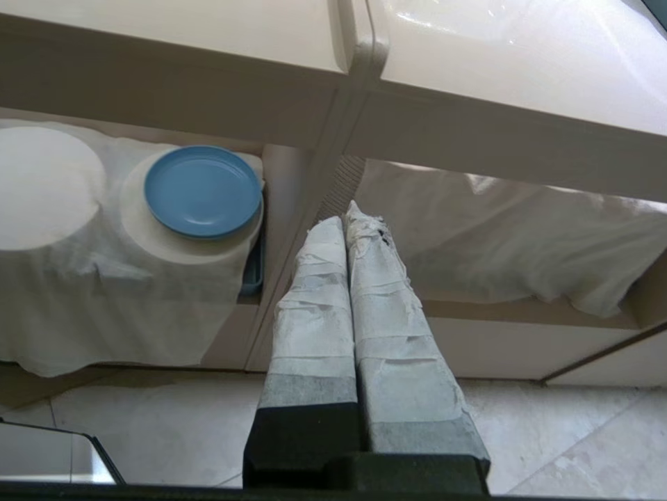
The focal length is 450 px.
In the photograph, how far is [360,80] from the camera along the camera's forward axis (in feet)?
1.291

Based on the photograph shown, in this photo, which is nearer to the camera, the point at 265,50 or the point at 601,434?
the point at 265,50

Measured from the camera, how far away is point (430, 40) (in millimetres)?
457

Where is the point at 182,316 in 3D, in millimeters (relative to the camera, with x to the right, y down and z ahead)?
(-266, 116, 776)

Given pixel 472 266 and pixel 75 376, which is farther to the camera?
pixel 75 376

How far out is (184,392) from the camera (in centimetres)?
106.2

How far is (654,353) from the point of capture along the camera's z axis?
1.139 m

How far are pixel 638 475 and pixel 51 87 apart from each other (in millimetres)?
1628

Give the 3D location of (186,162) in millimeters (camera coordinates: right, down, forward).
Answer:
(-265, -157, 795)

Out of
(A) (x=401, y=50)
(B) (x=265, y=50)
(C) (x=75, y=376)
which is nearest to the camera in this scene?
(B) (x=265, y=50)

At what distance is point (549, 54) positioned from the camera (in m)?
0.513

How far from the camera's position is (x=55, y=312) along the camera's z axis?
0.714 meters

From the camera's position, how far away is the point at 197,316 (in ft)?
2.561

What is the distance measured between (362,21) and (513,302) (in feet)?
2.477

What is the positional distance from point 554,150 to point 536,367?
89.2 centimetres

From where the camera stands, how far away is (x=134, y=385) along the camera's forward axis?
1038mm

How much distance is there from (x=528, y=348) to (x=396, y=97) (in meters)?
0.870

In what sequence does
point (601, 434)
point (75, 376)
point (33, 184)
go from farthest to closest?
point (601, 434) → point (75, 376) → point (33, 184)

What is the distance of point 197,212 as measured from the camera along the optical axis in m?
0.757

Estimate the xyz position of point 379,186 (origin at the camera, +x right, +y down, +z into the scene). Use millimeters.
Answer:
(67, -94, 670)

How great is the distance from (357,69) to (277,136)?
11.0cm

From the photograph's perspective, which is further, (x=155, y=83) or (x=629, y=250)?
(x=629, y=250)

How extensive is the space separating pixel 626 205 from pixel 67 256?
945 mm
